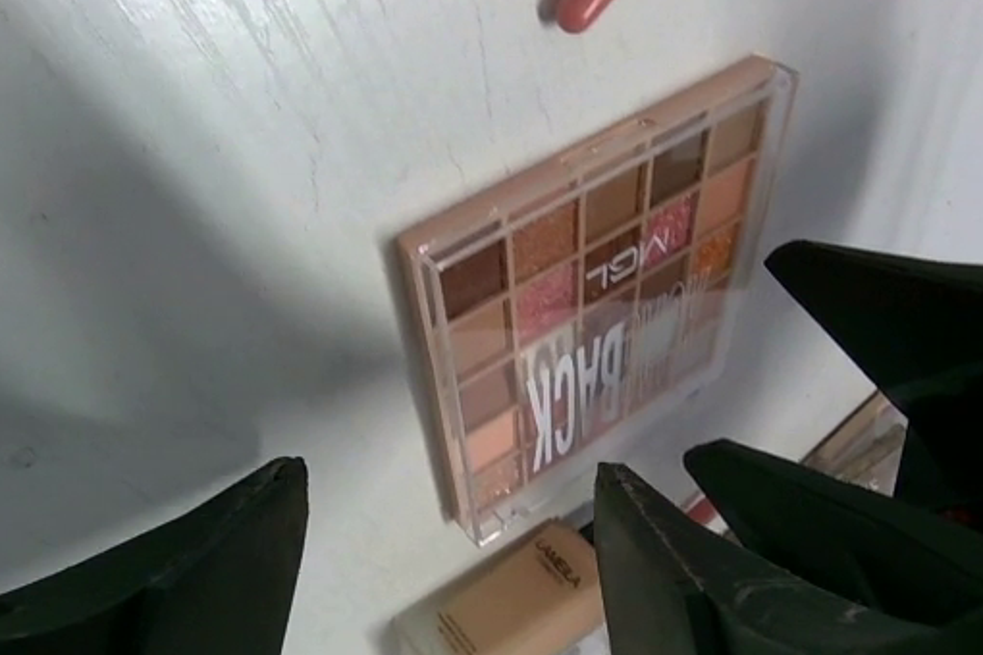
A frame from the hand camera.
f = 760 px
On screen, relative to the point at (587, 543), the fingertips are higher.
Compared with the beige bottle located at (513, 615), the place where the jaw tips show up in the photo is higher.
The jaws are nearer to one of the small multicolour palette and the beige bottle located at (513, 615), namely the small multicolour palette.
